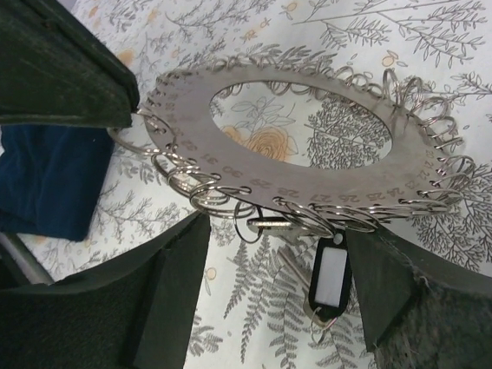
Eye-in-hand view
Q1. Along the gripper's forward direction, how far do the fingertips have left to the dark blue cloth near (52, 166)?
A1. 14.2 centimetres

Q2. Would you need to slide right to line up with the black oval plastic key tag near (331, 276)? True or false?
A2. true

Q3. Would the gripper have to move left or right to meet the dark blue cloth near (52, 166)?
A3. left

